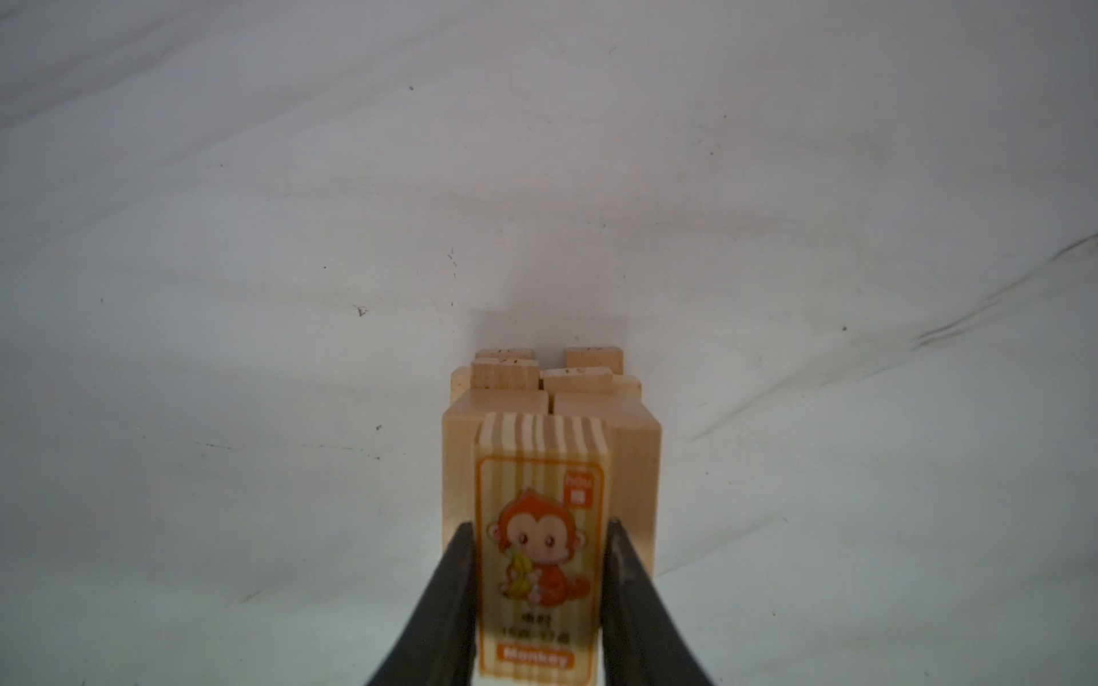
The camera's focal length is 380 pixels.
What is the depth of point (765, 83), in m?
0.165
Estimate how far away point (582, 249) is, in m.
0.172
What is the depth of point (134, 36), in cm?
17.7
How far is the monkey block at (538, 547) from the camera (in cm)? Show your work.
Real span ~ 2.7 cm
Edge pixels: (478, 544), (604, 552)
Span in pixels = sqrt((604 - 478)**2 + (552 - 544)**2) = 126 px
Depth = focal length * real span / span in pixels = 380 * 2.7 / 126 = 8.1 cm
